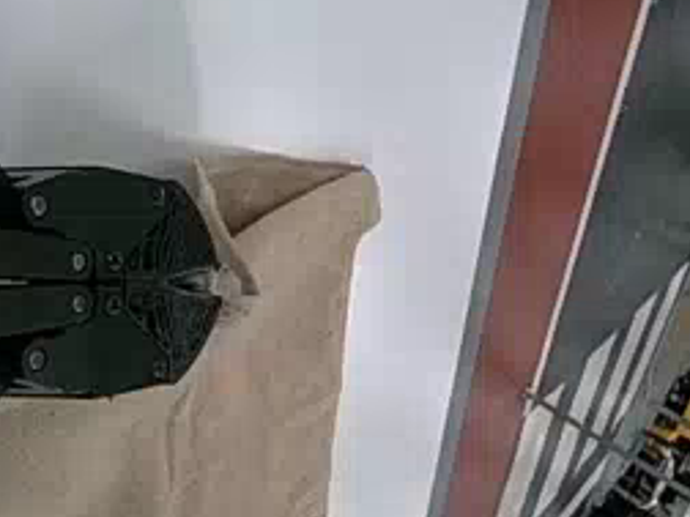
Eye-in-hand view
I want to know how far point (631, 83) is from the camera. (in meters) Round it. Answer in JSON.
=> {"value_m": 2.86}
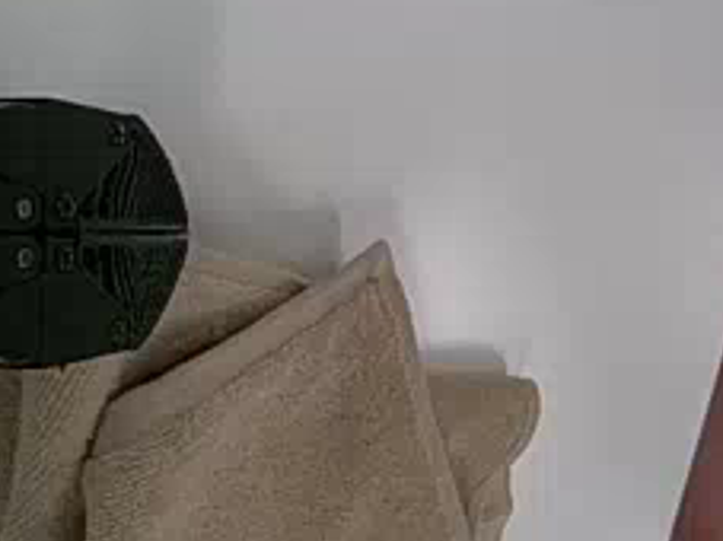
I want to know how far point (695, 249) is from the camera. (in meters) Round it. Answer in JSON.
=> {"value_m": 0.43}
